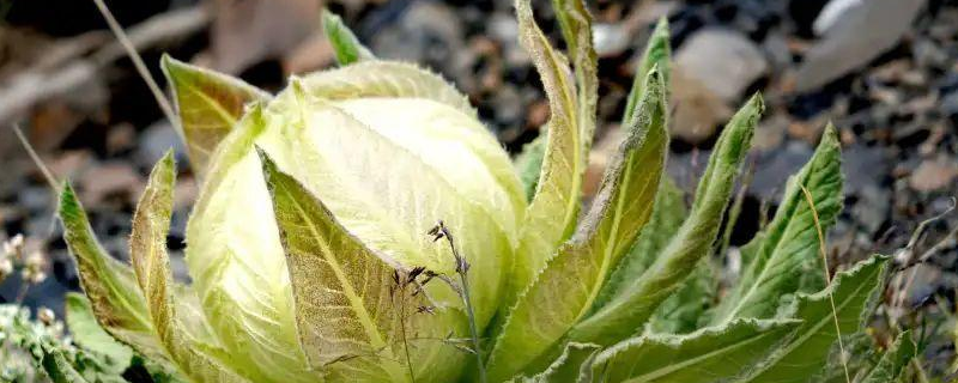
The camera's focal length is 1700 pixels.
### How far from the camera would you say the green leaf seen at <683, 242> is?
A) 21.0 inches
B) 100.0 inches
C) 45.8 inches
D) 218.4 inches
A)

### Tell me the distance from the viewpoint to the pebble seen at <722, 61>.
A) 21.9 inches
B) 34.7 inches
B)

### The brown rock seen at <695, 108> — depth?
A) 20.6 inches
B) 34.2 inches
B)

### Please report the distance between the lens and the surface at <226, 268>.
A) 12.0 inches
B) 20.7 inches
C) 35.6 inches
B)

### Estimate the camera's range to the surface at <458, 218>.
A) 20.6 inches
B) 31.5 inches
A)

